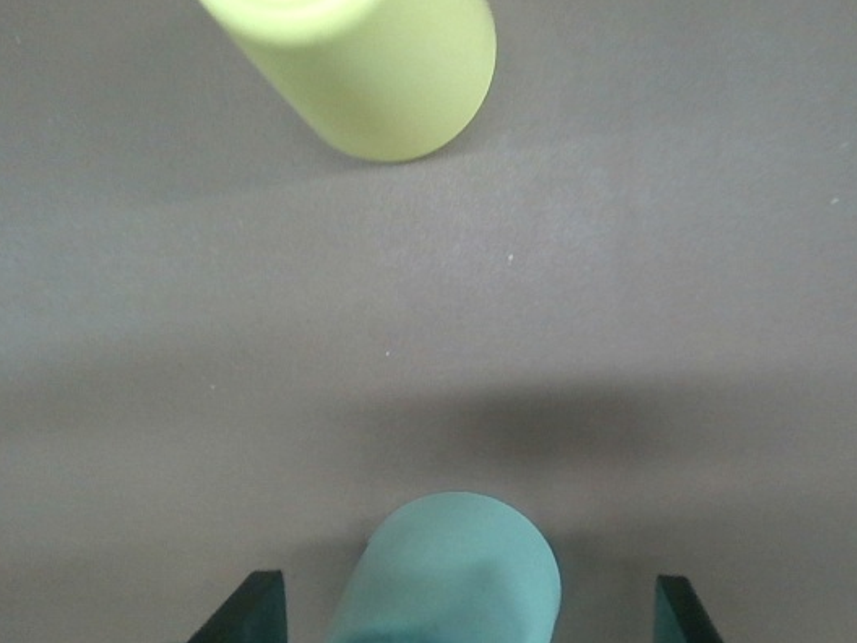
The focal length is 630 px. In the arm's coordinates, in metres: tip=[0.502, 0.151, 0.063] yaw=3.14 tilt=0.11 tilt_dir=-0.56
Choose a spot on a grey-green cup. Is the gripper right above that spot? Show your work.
Grey-green cup: at (432, 622)
Going straight down, the gripper lands at: (480, 583)
Error right in the image: about -0.009 m
Error up in the image: about -0.003 m
Image right, in the arm's axes = (cos(yaw), sin(yaw)) = (cos(3.14), sin(3.14)) = (-1.000, 0.002)
Image up, in the arm's axes = (-sin(yaw), cos(yaw)) = (-0.002, -1.000)
Move = error right * image right + error up * image up = -0.009 * (-1.000, 0.002) + (-0.003) * (-0.002, -1.000) = (0.009, 0.003) m
Goal = tip + move = (0.502, 0.151) + (0.009, 0.003) = (0.511, 0.154) m
Length of the move = sqrt(0.009^2 + 0.003^2) = 0.009 m
Lined up (within 0.02 m)? 0.009 < 0.02, so yes
